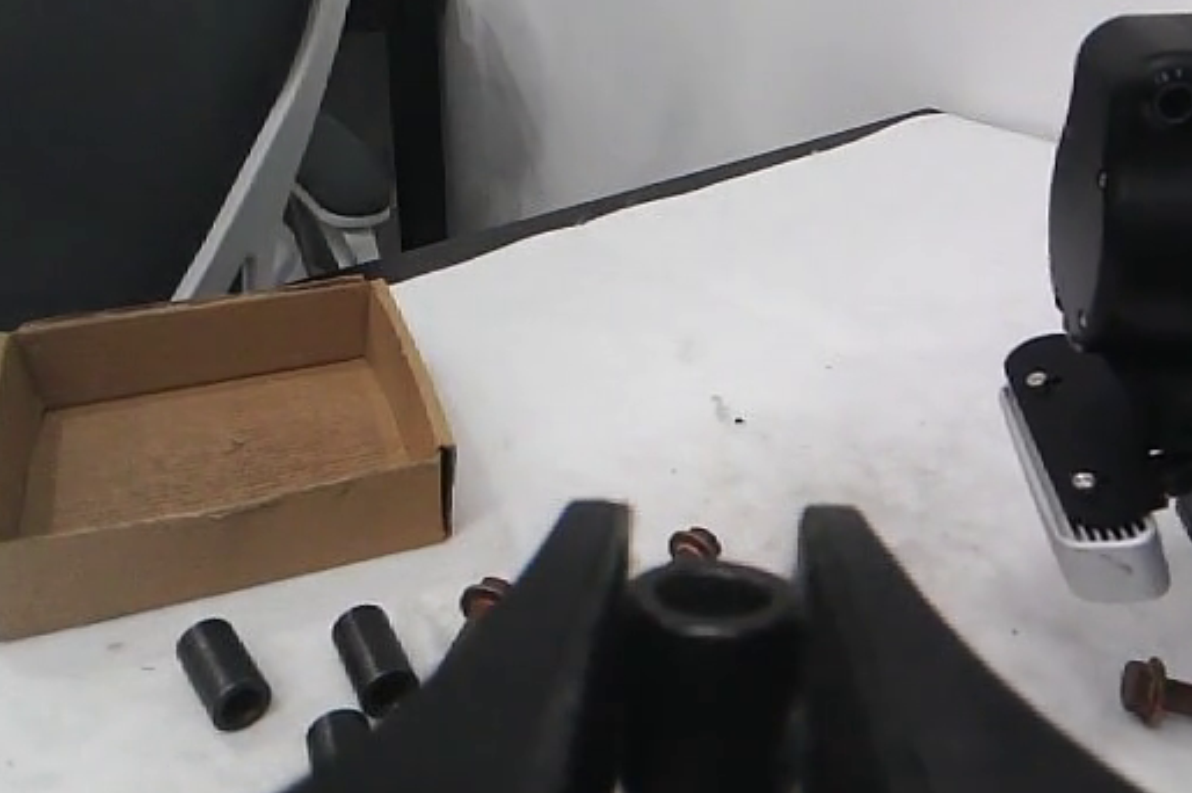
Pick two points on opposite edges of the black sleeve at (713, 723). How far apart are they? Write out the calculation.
Physical span ≈ 1.5 cm
Opposite edges: (621, 722), (791, 724)
Span in the image = √((791 - 621)² + (724 - 722)²) = 170 px
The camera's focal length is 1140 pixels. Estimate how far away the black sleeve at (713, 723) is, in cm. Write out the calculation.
Depth = focal length × physical span / span in the image = 1140 × 1.5 / 170 = 10.1 cm
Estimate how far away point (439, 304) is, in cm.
60.6
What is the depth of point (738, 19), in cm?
112.8
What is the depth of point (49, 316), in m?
0.796
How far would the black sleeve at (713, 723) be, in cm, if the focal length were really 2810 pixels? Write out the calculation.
Depth = focal length × physical span / span in the image = 2810 × 1.5 / 170 = 24.8 cm
